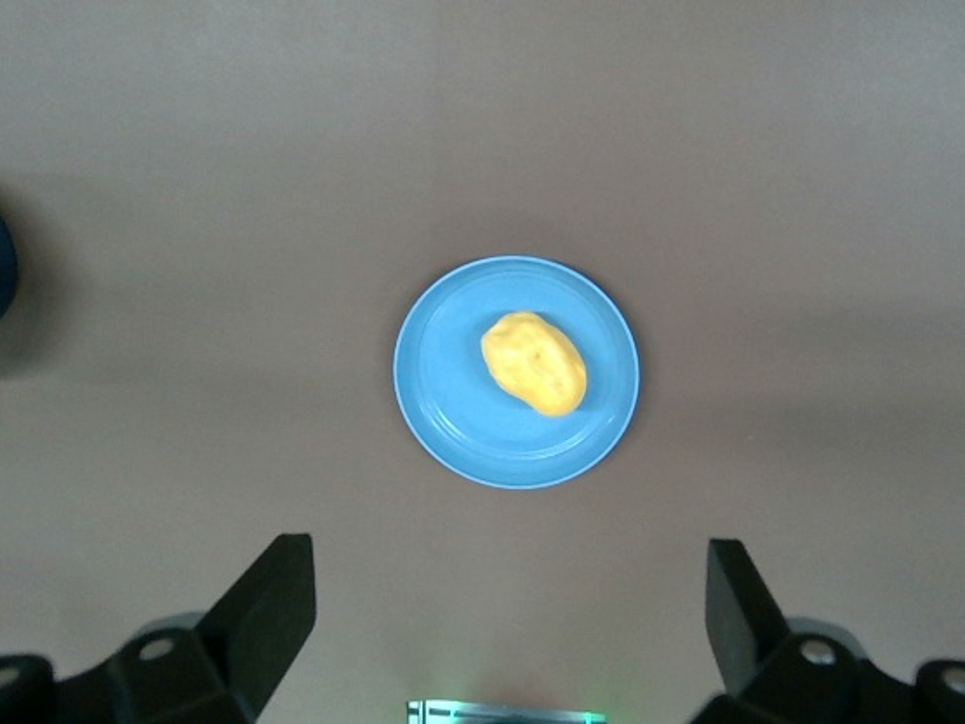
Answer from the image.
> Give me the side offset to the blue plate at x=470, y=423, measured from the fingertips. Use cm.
left by 6.2
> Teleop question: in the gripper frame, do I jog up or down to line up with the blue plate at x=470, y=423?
down
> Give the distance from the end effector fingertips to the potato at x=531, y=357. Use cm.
33.9
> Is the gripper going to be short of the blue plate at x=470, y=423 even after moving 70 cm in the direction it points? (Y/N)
N
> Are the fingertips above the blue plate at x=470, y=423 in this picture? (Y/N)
N
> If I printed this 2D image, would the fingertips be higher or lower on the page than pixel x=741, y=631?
higher
